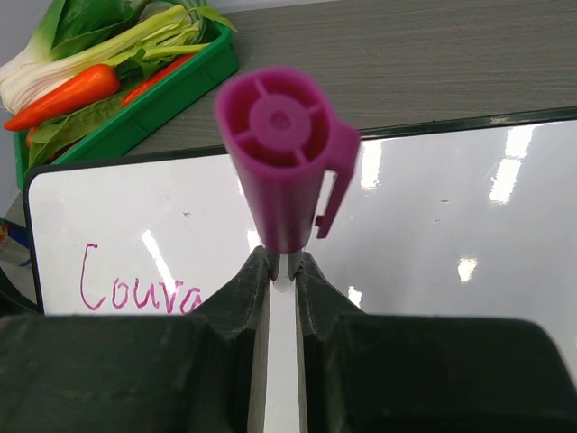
Determine the additional camera distance of the spot at pixel (71, 219) over the spot at pixel (548, 256).
A: 26.7 cm
B: 42.1 cm
C: 16.9 cm
D: 10.7 cm
Answer: D: 10.7 cm
Tell me if the spot at pixel (135, 30) is farther away than the magenta marker at (284, 162).
A: No
B: Yes
Answer: B: Yes
which one is more distant the spot at pixel (178, 197) or the spot at pixel (41, 271)
A: the spot at pixel (178, 197)
B: the spot at pixel (41, 271)
Answer: B: the spot at pixel (41, 271)
camera to the spot at pixel (396, 22) distance pls
A: 45.2 cm
B: 364.2 cm
C: 90.7 cm
D: 181.7 cm
Answer: A: 45.2 cm
distance from camera to the spot at pixel (192, 91)?
A: 11.6 cm
B: 18.9 cm
C: 30.9 cm
D: 50.5 cm
Answer: D: 50.5 cm
What is the distance between the spot at pixel (178, 197) and the magenta marker at (284, 162), measured point to point?
A: 11.0 cm
B: 18.3 cm
Answer: B: 18.3 cm
Could you tell me how far apart the spot at pixel (71, 219) and the spot at pixel (396, 22) really are?
A: 96.0 cm
B: 211.1 cm
C: 19.9 cm
D: 43.7 cm
Answer: D: 43.7 cm
